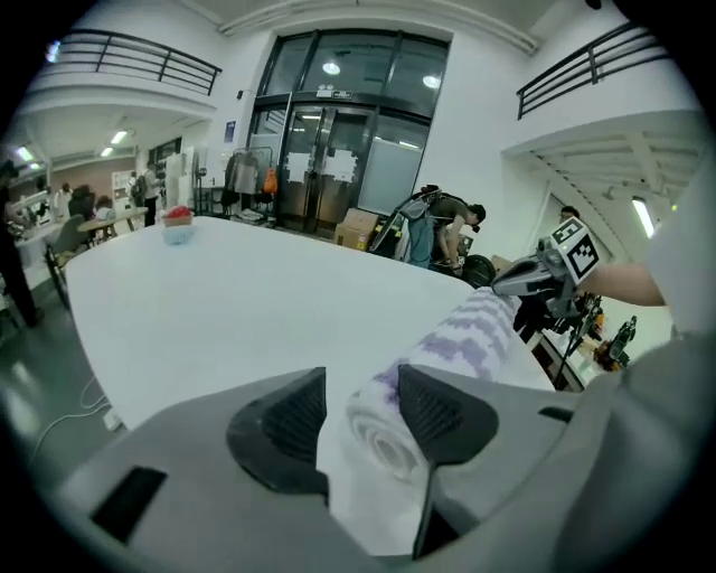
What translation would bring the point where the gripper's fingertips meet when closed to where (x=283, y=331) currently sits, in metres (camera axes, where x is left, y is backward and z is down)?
(0.099, -0.078, 0.005)

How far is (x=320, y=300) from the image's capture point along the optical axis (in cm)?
25.9

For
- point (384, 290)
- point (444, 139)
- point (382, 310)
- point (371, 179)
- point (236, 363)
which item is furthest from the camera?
point (371, 179)

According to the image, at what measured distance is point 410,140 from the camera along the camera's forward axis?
2410mm

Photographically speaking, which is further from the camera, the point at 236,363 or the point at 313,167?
the point at 313,167

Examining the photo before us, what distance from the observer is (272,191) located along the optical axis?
2829 mm

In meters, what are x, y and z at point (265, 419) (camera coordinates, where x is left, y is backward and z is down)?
(0.035, -0.047, 0.050)

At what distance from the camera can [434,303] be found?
33.4 centimetres

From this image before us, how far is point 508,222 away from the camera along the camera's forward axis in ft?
7.909

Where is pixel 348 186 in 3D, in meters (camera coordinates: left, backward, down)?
(0.221, -2.948, -1.831)

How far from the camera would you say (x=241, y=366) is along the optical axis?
0.135 metres

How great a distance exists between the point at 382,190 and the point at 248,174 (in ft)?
8.688

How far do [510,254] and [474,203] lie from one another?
1.264m

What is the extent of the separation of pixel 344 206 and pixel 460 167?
7.232 ft

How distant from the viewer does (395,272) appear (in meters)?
0.446

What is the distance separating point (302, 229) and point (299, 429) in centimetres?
374.8

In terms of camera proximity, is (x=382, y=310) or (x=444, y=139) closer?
(x=382, y=310)

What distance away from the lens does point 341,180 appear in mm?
2912

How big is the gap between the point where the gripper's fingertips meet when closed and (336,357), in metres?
0.078

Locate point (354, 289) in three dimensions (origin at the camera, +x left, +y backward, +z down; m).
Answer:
(0.011, -0.314, 0.012)

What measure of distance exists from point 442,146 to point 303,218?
290.9 cm

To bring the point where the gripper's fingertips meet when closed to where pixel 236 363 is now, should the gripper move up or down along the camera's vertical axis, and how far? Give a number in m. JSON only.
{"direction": "down", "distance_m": 0.026}

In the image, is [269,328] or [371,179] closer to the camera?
[269,328]

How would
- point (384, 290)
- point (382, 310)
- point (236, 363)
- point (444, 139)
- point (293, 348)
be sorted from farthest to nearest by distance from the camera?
point (444, 139) > point (384, 290) > point (382, 310) > point (293, 348) > point (236, 363)

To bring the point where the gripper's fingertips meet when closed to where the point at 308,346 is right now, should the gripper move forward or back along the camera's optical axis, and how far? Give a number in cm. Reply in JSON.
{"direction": "forward", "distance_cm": 6.9}

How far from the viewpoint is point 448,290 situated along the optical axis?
16.63 inches

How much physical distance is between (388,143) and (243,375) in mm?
3557
